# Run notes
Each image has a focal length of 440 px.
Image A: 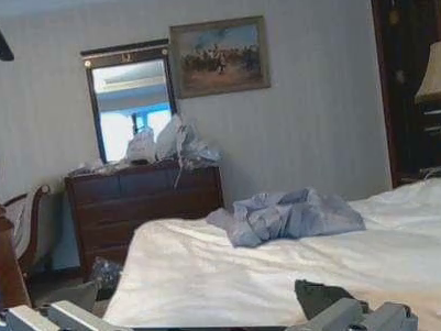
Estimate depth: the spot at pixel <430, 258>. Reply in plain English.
It's roughly 0.91 m from the lens.
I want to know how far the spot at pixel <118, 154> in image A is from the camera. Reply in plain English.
Roughly 3.66 m.
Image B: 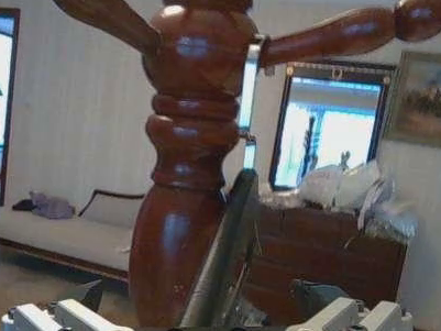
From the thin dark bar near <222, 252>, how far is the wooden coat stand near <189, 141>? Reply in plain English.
Around 0.09 m, point to point.
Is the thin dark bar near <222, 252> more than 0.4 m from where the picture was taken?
No.
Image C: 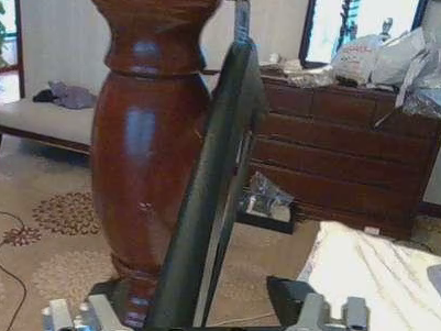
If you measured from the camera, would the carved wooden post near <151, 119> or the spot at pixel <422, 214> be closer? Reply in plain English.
Looks like the carved wooden post near <151, 119>.
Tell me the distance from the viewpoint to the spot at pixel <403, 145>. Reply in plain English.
Maybe 2.71 m.
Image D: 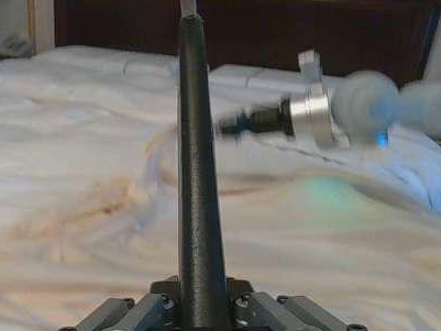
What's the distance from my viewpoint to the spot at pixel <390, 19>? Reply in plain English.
That's 1.94 m.
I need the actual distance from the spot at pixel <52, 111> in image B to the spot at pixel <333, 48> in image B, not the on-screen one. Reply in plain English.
Approximately 3.78 m.
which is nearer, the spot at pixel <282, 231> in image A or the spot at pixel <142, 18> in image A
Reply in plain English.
It looks like the spot at pixel <282, 231> in image A is nearer.
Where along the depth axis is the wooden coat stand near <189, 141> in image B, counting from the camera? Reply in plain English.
It's 0.31 m away.
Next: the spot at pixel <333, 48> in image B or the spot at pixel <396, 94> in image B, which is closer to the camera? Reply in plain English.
The spot at pixel <333, 48> in image B is closest.
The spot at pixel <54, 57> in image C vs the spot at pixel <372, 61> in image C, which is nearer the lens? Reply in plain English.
The spot at pixel <372, 61> in image C, it seems.
